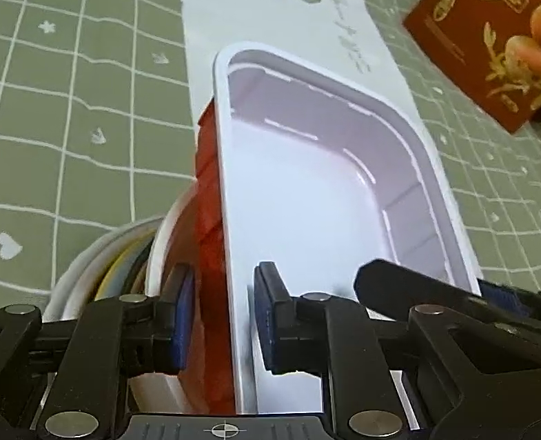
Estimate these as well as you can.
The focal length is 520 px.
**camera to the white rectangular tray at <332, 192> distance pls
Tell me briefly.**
The white rectangular tray at <332, 192> has a depth from the camera of 9.0 in.

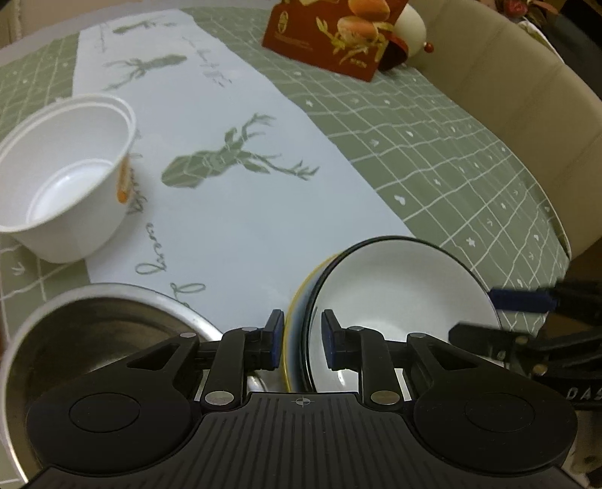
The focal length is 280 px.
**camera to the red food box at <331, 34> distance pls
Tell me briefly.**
The red food box at <331, 34> has a depth from the camera of 16.9 in.

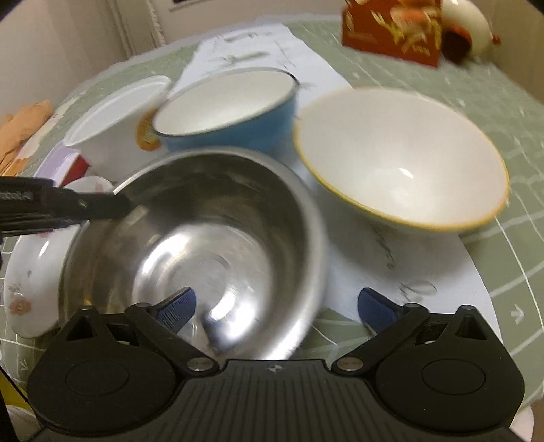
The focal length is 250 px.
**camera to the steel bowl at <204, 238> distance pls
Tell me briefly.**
The steel bowl at <204, 238> has a depth from the camera of 7.1 in.

